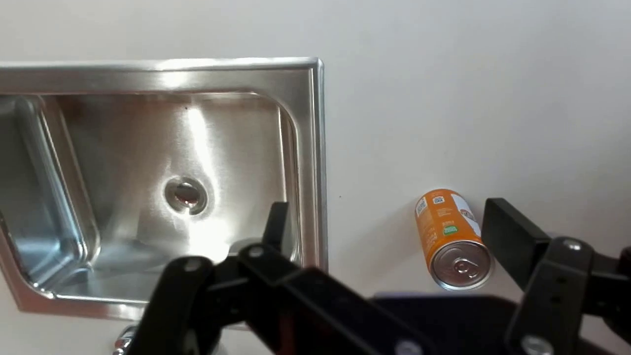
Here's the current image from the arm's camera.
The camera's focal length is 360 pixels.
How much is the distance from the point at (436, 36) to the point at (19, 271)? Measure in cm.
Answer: 63.7 cm.
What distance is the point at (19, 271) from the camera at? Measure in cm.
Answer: 52.3 cm.
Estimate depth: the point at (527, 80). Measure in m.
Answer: 0.343 m.
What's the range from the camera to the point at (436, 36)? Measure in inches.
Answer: 13.3 in.
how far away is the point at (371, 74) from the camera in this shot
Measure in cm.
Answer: 36.0 cm.
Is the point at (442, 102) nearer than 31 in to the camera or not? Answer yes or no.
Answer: Yes.
